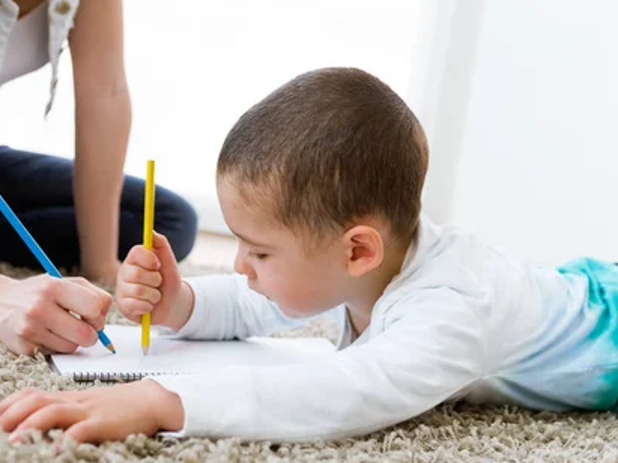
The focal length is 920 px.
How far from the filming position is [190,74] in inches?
96.5

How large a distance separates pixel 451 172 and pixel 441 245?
1.53 meters

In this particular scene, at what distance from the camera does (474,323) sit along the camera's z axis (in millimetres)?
828

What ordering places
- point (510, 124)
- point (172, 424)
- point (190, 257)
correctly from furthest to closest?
point (510, 124) > point (190, 257) > point (172, 424)

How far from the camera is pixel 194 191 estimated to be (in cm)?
250

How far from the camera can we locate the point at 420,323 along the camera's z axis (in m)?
0.81

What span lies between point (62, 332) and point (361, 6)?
68.9 inches

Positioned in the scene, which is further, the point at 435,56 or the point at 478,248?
the point at 435,56

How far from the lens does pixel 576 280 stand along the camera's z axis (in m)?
1.04

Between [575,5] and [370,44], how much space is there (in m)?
0.53

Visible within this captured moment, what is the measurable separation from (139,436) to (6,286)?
31 centimetres

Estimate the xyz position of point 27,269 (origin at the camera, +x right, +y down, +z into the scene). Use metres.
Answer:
(-0.46, 0.06, 1.50)

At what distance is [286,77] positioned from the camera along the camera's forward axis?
2.46 m

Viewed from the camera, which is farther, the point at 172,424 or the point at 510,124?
the point at 510,124

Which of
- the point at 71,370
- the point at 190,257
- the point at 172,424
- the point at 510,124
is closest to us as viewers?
the point at 172,424

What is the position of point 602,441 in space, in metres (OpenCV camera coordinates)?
(0.28, 0.20, 0.86)

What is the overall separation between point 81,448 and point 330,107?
1.24ft

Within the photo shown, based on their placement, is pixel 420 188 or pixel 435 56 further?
pixel 435 56

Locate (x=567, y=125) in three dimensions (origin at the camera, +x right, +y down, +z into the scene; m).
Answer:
(0.63, -0.26, 2.24)

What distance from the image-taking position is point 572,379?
3.07 ft

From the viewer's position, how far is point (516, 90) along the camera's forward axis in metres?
2.27

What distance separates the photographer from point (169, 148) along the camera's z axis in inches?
97.8

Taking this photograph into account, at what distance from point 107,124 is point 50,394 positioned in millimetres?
775
